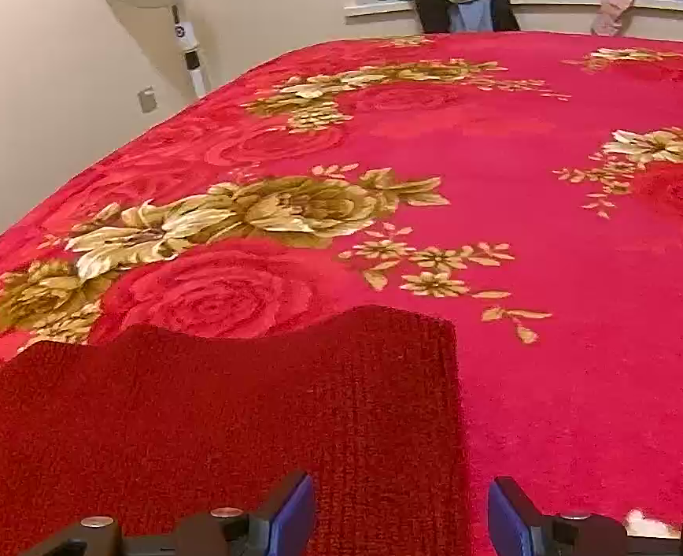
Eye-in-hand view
Question: From the camera's point of view, how much farther is the spot at pixel x=157, y=250 than the spot at pixel x=640, y=387 in inches?
Answer: 11.6

Question: Let me know the depth of the floral red blanket at x=644, y=309. Answer in inches.
Answer: 15.2

Question: What distance separates the spot at pixel x=640, y=387 from the floral red blanket at x=644, y=309 in inches?
Answer: 3.3

Question: distance between the spot at pixel x=248, y=77 and the spot at pixel x=450, y=14 in inches?
Answer: 32.2

Question: Compared with the spot at pixel x=125, y=28, is the spot at pixel x=248, y=77 closer to the camera? (Y/N)
Answer: Y

Question: Tell me the distance between the camera and the spot at pixel x=450, y=14. Answer in inches.
Answer: 69.9

Question: Quick sanity check: the spot at pixel x=247, y=228 more than 20 in out from the camera? (Y/N)
Answer: Y

